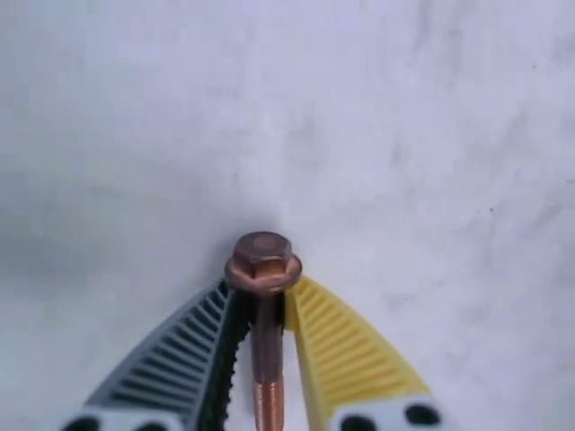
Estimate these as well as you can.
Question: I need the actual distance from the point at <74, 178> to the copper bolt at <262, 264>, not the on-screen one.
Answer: Approximately 7.0 cm.

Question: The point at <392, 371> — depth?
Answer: Approximately 9.0 cm.

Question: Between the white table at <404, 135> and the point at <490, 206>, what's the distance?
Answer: Approximately 3.6 cm.

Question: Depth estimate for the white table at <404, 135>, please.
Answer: Approximately 12.4 cm.

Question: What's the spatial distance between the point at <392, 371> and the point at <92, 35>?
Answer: Approximately 12.2 cm.

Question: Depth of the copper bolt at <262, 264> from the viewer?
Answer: Approximately 11.1 cm.

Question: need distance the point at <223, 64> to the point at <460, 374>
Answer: Approximately 13.2 cm.

